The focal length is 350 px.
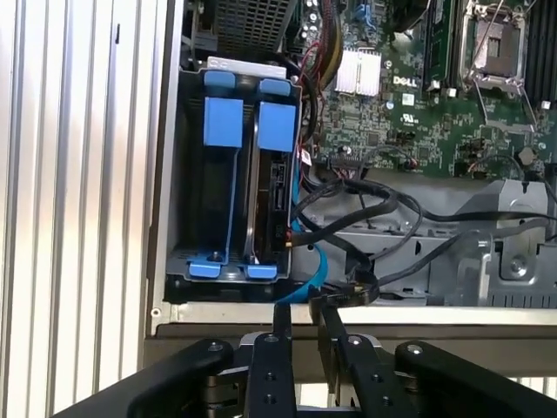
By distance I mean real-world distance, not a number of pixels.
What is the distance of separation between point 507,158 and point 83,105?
441 mm

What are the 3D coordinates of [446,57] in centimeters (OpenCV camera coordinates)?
(16.2, -14.9, 32.7)

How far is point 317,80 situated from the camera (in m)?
0.273

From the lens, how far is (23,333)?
0.308 m

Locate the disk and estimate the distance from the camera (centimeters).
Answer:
(274,187), 19.8 centimeters

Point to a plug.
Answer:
[355,287]

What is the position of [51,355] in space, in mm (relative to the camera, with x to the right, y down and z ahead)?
(-208, 131, 313)

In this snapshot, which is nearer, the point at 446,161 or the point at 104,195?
the point at 104,195

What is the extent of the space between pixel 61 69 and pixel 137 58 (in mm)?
68

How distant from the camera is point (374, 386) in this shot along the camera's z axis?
0.285 feet

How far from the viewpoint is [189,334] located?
174mm

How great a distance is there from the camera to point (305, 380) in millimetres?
190

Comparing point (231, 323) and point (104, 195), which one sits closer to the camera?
point (231, 323)

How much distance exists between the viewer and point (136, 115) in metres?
0.330

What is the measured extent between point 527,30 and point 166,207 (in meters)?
0.434

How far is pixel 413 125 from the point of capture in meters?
0.355

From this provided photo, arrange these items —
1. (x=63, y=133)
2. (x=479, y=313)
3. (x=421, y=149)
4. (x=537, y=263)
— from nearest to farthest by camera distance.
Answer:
(x=479, y=313) < (x=537, y=263) < (x=63, y=133) < (x=421, y=149)

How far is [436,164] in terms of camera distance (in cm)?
36.2

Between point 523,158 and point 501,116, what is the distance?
0.053m

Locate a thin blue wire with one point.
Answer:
[323,265]
